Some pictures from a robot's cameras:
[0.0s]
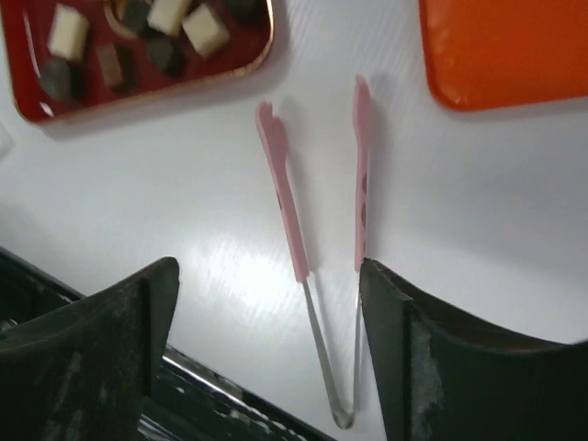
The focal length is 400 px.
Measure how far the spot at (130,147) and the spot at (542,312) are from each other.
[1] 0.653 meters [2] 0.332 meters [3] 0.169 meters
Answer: [2] 0.332 meters
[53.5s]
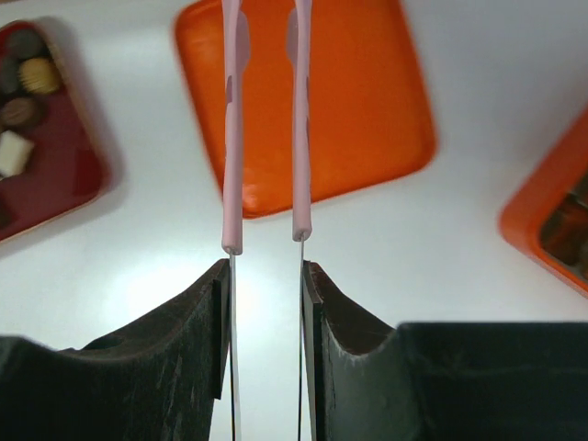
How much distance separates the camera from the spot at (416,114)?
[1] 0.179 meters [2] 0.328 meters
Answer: [2] 0.328 meters
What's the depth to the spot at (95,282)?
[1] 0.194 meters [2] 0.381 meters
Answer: [2] 0.381 meters
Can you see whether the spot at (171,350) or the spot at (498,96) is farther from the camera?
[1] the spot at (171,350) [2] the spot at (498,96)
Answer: [2] the spot at (498,96)
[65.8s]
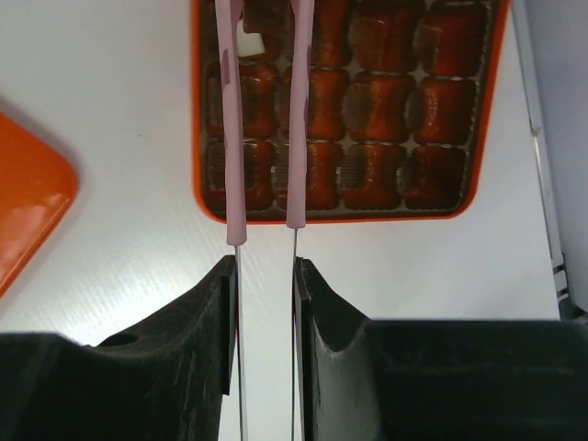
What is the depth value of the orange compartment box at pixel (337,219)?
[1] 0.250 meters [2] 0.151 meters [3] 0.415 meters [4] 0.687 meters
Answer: [1] 0.250 meters
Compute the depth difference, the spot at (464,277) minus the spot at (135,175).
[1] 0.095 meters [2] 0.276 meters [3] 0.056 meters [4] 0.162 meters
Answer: [1] 0.095 meters
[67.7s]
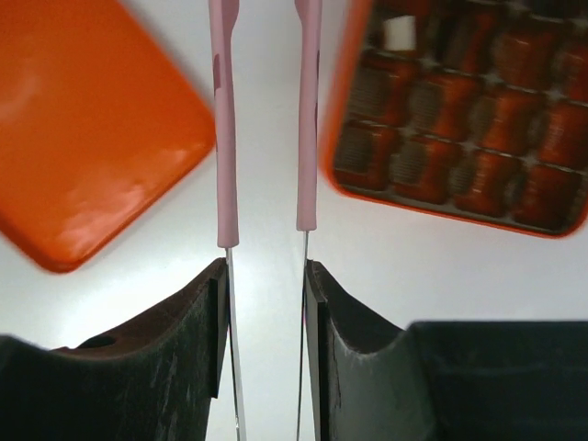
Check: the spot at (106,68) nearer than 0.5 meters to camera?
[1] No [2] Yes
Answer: [2] Yes
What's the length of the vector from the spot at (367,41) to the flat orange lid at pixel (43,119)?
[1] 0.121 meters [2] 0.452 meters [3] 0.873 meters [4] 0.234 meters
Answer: [4] 0.234 meters
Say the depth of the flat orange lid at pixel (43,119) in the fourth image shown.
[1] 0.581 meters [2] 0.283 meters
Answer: [2] 0.283 meters
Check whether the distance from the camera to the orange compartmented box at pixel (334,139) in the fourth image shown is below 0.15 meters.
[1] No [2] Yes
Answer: [1] No
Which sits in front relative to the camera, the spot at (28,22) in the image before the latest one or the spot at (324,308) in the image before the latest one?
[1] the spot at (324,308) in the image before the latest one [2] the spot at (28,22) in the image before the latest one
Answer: [1] the spot at (324,308) in the image before the latest one
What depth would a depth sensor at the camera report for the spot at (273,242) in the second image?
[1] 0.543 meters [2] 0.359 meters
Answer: [2] 0.359 meters
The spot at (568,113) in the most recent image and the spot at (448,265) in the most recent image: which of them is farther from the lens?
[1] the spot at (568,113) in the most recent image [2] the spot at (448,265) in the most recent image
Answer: [2] the spot at (448,265) in the most recent image
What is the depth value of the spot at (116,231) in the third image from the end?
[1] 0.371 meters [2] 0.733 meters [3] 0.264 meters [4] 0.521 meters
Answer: [1] 0.371 meters
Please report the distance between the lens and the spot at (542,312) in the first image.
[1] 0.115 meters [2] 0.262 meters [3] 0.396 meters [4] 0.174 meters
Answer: [2] 0.262 meters
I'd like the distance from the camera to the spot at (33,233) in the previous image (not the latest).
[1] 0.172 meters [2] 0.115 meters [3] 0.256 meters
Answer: [3] 0.256 meters
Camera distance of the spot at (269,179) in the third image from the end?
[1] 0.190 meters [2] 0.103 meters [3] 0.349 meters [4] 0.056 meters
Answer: [3] 0.349 meters
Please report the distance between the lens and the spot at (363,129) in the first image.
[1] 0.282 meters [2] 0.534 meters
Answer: [1] 0.282 meters
